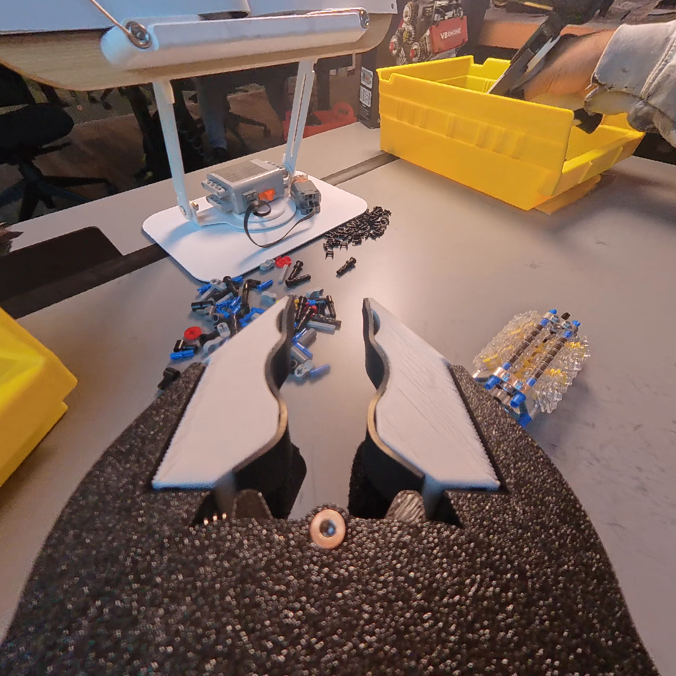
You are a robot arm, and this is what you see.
Report the depth value at the grey battery box seen at (244, 185). Give it in centimetres. About 32.1 centimeters.
Looking at this photo, is the bin seen at (482, 138) farther from the camera than the grey table seen at (462, 285)? Yes.
Out of the spot at (575, 462) and the small motor seen at (306, 195), which one is the farther away? The small motor seen at (306, 195).
I want to know how far the spot at (392, 129) is from the camera. Give it in centimetres. About 46.5 centimeters.
Is the spot at (452, 348) or is the spot at (514, 23) the farther one from the camera? The spot at (514, 23).
